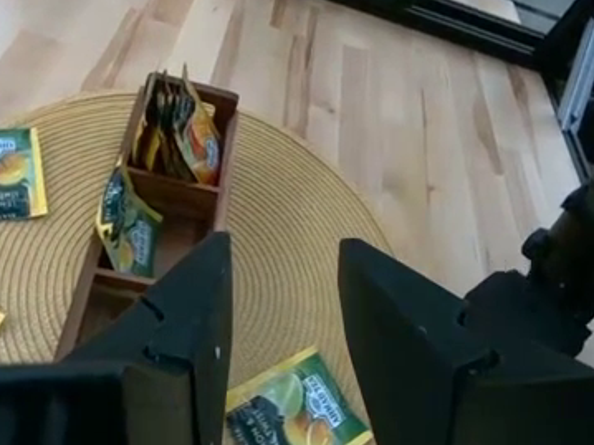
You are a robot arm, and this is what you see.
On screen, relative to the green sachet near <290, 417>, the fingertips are higher.
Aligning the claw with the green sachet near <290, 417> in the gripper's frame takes 0.7 in to the right and 7.8 in down.
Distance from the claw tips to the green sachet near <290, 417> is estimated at 9.9 in.
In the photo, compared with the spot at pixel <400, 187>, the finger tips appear lower.
